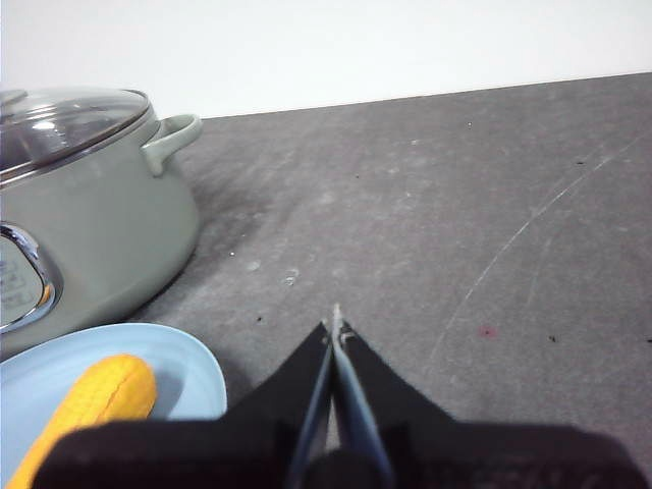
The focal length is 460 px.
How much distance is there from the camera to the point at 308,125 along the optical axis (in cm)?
70.3

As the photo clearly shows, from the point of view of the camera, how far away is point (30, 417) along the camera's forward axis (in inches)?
11.22

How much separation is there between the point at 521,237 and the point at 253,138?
45.8cm

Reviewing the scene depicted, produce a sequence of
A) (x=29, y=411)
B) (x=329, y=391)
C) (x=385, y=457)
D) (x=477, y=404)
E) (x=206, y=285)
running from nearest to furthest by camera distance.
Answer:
(x=385, y=457), (x=329, y=391), (x=477, y=404), (x=29, y=411), (x=206, y=285)

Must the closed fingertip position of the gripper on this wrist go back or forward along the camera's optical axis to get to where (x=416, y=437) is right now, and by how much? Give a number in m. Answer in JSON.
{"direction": "back", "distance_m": 0.078}

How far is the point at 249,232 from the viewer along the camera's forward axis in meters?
0.449

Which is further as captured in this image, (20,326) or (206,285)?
(206,285)

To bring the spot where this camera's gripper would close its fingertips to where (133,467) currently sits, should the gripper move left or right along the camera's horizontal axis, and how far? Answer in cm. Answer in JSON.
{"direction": "left", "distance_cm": 2.2}

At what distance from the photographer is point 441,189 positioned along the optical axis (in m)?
0.454

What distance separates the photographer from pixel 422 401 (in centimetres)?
8.6

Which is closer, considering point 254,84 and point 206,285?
point 206,285

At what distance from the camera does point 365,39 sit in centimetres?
70.1

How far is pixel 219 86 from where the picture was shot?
80.1cm

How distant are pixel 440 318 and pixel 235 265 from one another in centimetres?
18.8

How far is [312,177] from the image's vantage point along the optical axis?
1.764ft

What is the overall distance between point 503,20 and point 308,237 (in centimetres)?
45.6

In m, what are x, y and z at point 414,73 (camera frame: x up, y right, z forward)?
(0.262, 0.123, 0.713)

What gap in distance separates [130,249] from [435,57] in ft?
1.796

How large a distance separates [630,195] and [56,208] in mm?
435

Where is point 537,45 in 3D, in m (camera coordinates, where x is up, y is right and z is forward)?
(0.279, 0.286, 0.650)

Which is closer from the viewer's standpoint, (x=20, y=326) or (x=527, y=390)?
(x=527, y=390)

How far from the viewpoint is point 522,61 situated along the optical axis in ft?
2.189

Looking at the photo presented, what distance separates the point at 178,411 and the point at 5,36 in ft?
2.903

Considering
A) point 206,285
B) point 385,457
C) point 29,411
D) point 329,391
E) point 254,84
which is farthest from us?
point 254,84

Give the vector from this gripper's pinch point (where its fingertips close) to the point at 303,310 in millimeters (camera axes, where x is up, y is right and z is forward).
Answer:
(-24, -23, 203)

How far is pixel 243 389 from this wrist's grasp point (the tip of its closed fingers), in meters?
0.171

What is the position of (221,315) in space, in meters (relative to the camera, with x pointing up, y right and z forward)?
(-0.055, -0.085, 0.349)
